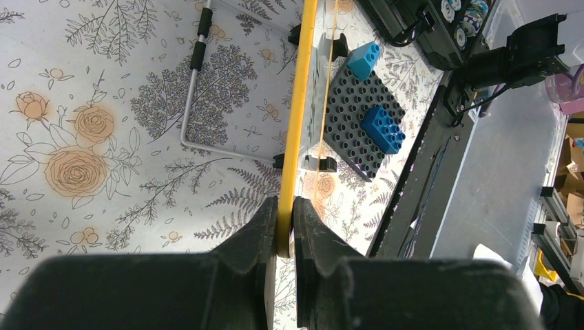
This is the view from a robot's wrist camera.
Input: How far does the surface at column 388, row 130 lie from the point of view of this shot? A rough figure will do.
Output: ~39 cm.
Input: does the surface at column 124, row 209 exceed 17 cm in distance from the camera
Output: Yes.
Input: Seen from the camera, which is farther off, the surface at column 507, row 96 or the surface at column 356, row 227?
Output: The surface at column 507, row 96.
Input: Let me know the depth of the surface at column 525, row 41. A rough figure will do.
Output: ~45 cm.
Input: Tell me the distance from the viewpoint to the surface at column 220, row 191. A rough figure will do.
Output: ~30 cm.
